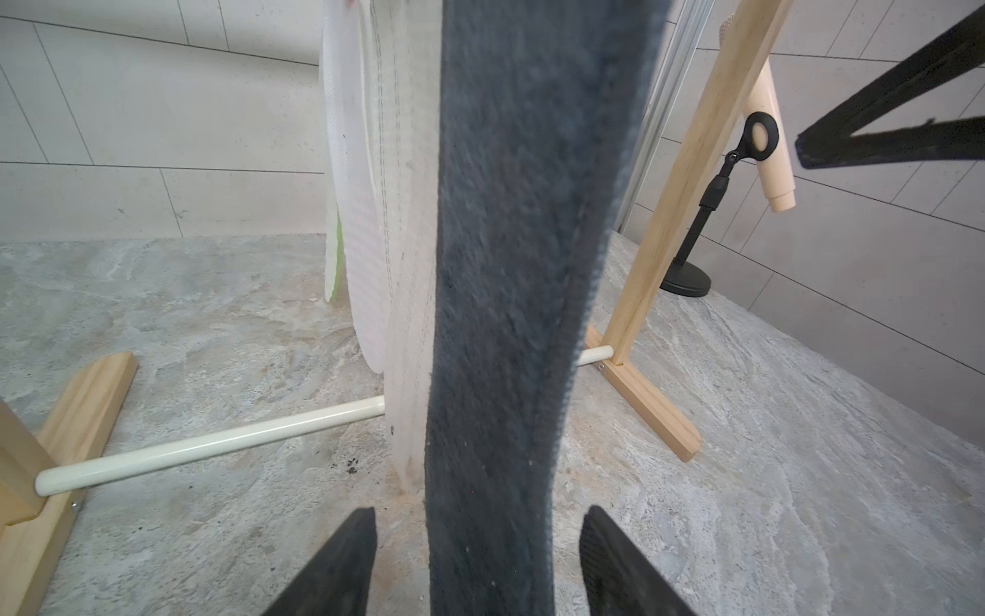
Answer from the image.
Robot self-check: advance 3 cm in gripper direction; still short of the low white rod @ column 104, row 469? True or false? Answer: True.
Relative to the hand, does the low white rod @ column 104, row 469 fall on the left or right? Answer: Horizontally, the low white rod @ column 104, row 469 is offset from the gripper to the left.
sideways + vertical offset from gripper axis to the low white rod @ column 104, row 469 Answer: The sideways and vertical offset from the gripper's axis to the low white rod @ column 104, row 469 is 20.8 cm left and 6.6 cm down.
